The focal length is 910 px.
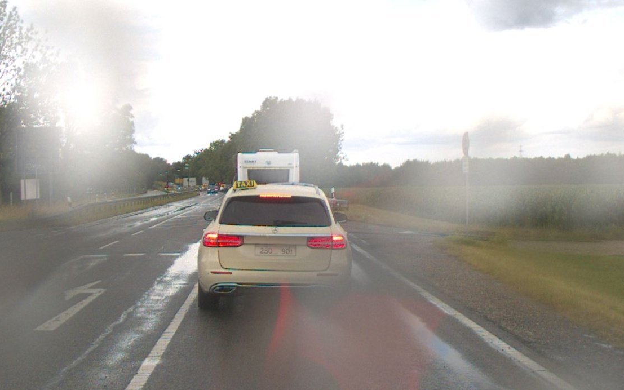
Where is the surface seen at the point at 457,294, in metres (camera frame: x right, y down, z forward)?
(2.11, 1.37, 13.34)

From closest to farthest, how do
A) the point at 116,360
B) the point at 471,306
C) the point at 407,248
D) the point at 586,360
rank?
the point at 116,360 → the point at 586,360 → the point at 471,306 → the point at 407,248

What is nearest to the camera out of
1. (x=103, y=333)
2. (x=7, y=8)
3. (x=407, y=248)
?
(x=103, y=333)

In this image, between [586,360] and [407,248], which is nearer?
[586,360]

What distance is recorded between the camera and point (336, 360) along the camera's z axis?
7926 mm

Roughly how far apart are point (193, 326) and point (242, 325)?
535 mm

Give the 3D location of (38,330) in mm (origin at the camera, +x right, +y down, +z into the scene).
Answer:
(-2835, 1342, 9327)

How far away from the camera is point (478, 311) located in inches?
449

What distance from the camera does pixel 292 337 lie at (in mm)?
9756

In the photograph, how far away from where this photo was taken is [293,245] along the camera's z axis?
1001 centimetres

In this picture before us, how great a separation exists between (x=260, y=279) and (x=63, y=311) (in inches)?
108

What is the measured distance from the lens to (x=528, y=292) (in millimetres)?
14256

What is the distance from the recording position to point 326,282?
9.97 meters

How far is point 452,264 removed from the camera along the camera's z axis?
18803 mm

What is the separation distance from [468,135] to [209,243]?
15859 mm

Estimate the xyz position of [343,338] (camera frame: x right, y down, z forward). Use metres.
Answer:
(0.33, 1.44, 9.67)

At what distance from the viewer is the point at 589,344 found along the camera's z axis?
31.2ft

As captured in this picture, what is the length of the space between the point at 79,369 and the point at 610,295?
392 inches

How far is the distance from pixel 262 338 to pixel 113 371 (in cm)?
242

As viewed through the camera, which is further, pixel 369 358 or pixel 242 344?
pixel 242 344

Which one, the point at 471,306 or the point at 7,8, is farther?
the point at 7,8

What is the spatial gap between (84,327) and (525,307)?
5872 millimetres

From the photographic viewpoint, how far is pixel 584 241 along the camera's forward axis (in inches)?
1168
